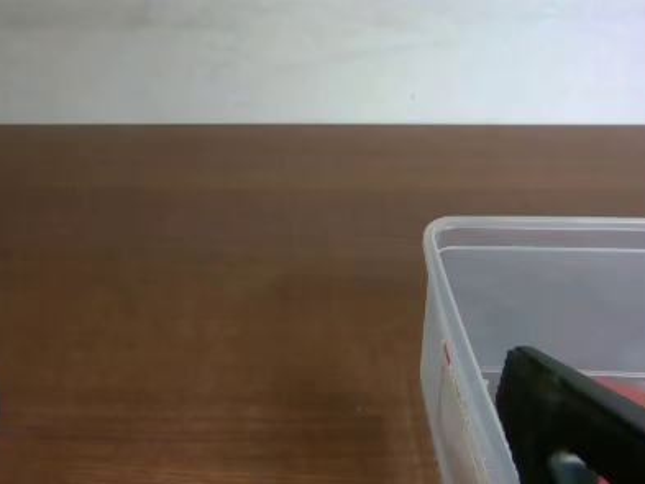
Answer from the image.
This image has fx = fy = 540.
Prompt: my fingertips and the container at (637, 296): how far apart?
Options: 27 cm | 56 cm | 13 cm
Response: 27 cm

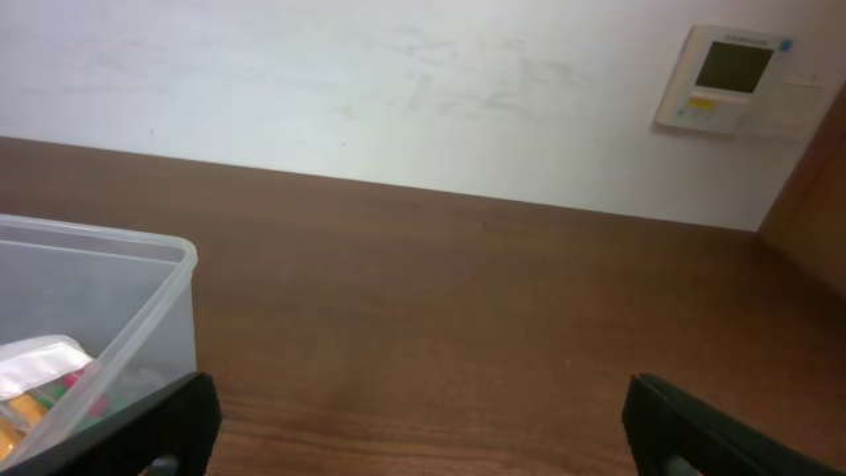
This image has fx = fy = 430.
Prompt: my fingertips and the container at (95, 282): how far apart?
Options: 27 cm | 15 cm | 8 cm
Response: 27 cm

